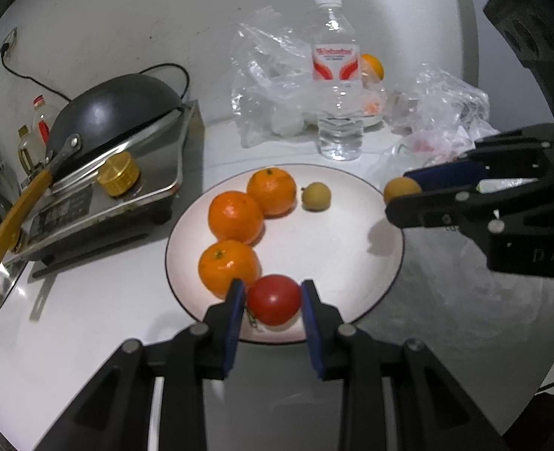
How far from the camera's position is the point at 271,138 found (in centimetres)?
37.4

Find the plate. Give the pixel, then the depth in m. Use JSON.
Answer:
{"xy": [347, 257], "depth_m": 0.163}

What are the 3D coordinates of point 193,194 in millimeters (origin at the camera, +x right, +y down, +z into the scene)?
(-105, -39, 276)

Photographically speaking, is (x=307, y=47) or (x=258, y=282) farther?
(x=307, y=47)

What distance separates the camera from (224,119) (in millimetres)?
541

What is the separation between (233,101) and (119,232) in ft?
0.806

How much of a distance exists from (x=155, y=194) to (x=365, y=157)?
268 mm

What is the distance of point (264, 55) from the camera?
0.270 metres

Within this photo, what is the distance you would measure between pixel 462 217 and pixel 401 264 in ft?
0.182

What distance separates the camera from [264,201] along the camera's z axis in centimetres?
18.9

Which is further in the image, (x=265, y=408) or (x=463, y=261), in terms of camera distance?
(x=463, y=261)

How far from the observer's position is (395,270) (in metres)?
0.121

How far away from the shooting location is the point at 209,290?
0.136 meters

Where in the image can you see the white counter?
(85, 343)

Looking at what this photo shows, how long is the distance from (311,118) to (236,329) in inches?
13.49

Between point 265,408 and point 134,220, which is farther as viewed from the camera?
point 134,220

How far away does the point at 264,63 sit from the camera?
0.282 m

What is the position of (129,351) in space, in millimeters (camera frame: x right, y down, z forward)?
(-51, 43, 59)

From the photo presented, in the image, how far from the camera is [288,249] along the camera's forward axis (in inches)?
7.03
